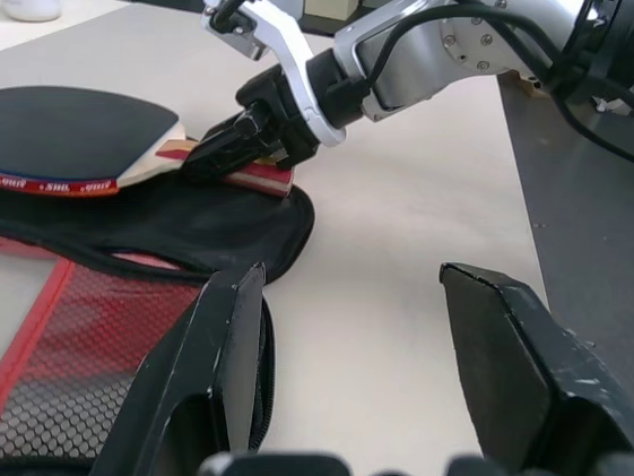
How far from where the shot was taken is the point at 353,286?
27.4 centimetres

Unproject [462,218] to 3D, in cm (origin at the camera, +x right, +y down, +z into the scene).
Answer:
(11.1, -1.5, 34.2)

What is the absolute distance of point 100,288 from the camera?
238 millimetres

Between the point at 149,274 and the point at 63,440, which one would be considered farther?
the point at 149,274

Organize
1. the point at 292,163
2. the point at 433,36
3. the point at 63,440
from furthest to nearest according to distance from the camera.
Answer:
the point at 292,163
the point at 433,36
the point at 63,440

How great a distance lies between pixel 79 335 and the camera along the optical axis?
21.6 centimetres

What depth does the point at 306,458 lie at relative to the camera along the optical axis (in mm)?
56

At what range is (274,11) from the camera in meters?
0.257

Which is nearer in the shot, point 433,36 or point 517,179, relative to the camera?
point 433,36

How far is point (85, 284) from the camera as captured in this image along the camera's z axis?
0.238 m

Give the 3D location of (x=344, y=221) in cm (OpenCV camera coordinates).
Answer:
(1.9, -1.2, 32.4)

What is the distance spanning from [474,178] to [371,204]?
109 mm

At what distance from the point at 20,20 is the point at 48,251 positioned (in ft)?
1.698

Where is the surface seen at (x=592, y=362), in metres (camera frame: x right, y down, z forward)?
(0.040, 0.018, 0.064)

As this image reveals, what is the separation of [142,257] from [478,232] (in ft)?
0.760

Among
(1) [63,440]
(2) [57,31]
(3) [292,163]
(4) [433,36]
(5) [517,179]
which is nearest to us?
(1) [63,440]

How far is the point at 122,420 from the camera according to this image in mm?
60

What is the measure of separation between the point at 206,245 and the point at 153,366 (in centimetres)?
21.7

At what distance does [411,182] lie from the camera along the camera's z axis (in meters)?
0.373

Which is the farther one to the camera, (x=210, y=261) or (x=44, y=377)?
(x=210, y=261)

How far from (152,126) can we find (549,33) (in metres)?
0.267

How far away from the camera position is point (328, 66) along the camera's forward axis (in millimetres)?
261

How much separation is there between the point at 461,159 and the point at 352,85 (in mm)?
194
